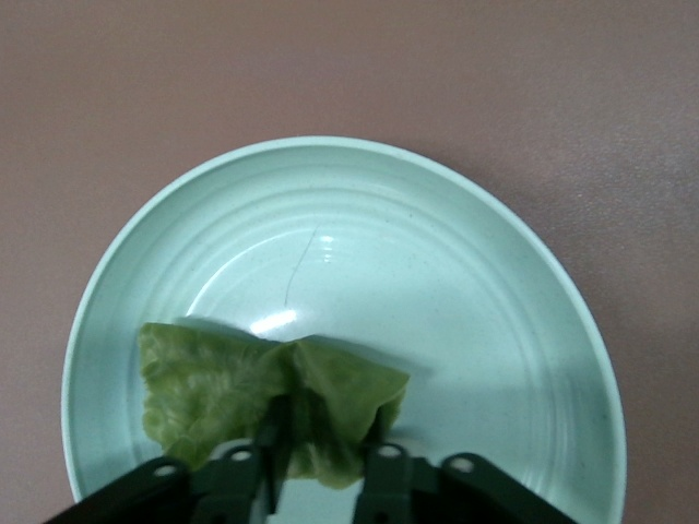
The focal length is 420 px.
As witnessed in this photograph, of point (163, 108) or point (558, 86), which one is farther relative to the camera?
point (163, 108)

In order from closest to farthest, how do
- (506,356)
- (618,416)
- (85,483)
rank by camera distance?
1. (618,416)
2. (506,356)
3. (85,483)

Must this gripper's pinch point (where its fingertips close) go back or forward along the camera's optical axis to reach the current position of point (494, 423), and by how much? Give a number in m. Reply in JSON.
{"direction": "back", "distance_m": 0.022}

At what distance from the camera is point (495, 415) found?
14.2 cm

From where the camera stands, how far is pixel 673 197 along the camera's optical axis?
141 mm

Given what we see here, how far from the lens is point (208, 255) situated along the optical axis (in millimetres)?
168

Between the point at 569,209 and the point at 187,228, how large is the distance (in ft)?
0.463

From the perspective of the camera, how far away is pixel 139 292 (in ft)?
0.553

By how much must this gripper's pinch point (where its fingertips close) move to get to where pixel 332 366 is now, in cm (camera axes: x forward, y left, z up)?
(-1.7, -0.4, 2.4)

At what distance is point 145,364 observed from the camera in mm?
167

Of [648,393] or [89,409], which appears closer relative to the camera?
[648,393]

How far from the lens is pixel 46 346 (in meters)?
0.203

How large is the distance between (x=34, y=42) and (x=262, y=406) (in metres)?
0.210

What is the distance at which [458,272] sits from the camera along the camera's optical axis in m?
0.144

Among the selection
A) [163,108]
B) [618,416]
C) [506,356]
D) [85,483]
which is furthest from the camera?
[163,108]

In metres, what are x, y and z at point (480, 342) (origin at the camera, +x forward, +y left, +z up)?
(0.143, -0.043, -0.027)

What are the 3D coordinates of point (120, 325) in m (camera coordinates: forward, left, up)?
(0.170, 0.094, -0.025)

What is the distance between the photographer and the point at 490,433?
142 mm

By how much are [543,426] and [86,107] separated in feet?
0.769

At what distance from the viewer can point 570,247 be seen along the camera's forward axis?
14.8 centimetres

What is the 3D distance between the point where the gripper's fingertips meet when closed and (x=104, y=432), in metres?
0.091

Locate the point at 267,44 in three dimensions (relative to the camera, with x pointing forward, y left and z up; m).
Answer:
(0.177, 0.036, 0.092)

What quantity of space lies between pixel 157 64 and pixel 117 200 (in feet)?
0.210

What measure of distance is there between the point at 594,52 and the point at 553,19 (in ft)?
0.063

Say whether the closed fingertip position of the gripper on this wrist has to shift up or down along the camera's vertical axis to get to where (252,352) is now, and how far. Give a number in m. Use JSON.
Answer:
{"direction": "up", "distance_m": 0.027}

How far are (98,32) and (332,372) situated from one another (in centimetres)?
19.2
